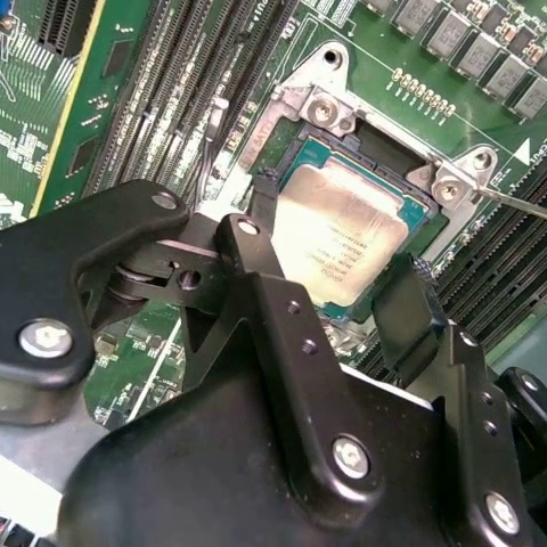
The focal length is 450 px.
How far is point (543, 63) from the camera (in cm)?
12.6
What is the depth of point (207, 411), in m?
0.065
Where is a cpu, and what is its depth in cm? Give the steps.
Position in the image: (342, 246)
Endpoints: (278, 197), (388, 263)
Size in pixels = sqrt((388 - 278)^2 + (263 - 197)^2) = 128 px
True size ≈ 4.3 cm
Distance from the camera = focal length * true size / size in pixels = 450 * 4.3 / 128 = 15.1 cm
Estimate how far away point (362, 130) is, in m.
0.137
